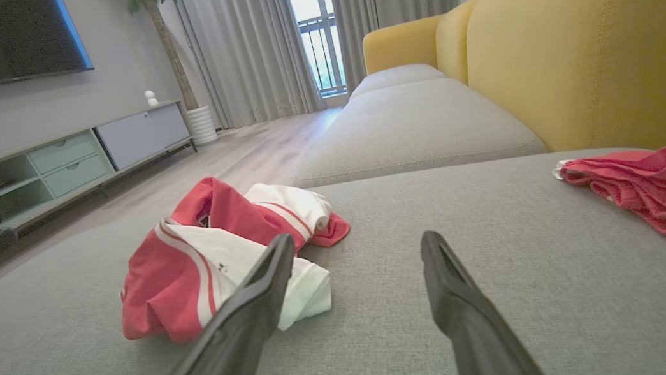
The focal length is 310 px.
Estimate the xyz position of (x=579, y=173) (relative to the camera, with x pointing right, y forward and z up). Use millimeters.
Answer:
(258, 312, 16)

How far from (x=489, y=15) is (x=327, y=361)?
1.23 meters

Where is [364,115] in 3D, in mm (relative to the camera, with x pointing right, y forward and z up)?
(100, 1001, 223)

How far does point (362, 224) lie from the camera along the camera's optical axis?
1.132 ft

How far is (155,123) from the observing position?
8.985 feet

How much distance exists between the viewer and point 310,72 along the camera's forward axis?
3801mm

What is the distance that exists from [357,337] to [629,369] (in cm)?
16.2

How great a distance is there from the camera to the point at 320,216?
30.7 centimetres

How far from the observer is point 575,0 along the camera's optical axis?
516 mm

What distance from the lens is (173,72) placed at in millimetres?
3373

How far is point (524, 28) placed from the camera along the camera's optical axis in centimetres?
73.9

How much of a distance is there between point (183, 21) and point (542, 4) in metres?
4.15

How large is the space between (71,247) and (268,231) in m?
0.45

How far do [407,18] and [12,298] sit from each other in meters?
3.73

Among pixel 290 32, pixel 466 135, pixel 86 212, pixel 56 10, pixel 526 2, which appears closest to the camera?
pixel 466 135

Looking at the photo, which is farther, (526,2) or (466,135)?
(526,2)

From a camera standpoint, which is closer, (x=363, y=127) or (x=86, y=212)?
(x=363, y=127)

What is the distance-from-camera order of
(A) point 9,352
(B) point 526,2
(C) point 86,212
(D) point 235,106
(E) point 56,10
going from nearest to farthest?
1. (A) point 9,352
2. (B) point 526,2
3. (C) point 86,212
4. (E) point 56,10
5. (D) point 235,106

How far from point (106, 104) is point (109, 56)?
1.478 ft

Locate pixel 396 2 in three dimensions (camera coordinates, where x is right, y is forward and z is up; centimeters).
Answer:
(65.9, 334.7, 189.3)

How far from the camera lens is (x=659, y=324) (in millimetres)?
168

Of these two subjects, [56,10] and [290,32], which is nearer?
[56,10]

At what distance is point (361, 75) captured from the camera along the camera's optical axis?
3.69m
